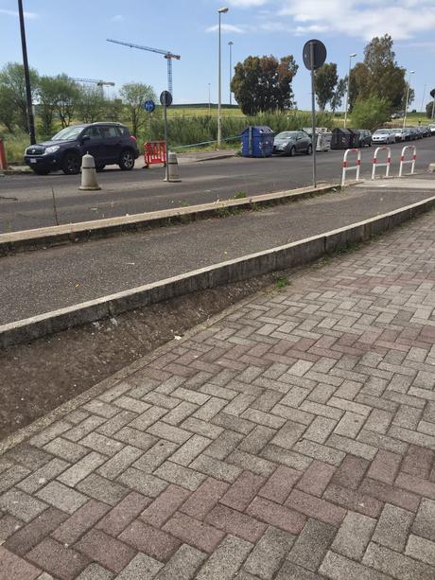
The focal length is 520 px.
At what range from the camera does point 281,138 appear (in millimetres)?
32844

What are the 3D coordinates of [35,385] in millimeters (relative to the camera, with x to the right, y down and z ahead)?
(-1217, 638, 3492)

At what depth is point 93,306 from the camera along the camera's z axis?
4266 millimetres

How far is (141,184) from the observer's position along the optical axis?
1568 centimetres

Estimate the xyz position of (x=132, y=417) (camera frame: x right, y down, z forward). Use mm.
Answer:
(-526, 793, 3244)

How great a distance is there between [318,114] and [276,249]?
55.1m

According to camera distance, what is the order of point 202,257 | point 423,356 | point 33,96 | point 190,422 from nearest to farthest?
1. point 190,422
2. point 423,356
3. point 202,257
4. point 33,96

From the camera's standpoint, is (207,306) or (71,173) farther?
(71,173)

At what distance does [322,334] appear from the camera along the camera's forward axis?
15.0ft

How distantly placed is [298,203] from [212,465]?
894 centimetres

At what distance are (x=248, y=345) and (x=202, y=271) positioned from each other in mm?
1258

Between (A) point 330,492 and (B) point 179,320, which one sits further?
(B) point 179,320

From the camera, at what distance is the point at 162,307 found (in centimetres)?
481

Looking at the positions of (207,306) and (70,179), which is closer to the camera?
(207,306)

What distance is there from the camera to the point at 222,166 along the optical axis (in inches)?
955

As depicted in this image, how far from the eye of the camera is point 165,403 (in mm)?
3404

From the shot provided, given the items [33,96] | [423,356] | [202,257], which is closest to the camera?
[423,356]

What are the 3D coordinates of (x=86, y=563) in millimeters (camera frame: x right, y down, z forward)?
(-540, 1127, 2154)

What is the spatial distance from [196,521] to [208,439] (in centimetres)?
66

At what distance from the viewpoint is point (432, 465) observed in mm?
2758

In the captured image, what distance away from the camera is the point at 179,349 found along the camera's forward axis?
4262mm

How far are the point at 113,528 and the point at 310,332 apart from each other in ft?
8.87

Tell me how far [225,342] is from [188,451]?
1586 millimetres
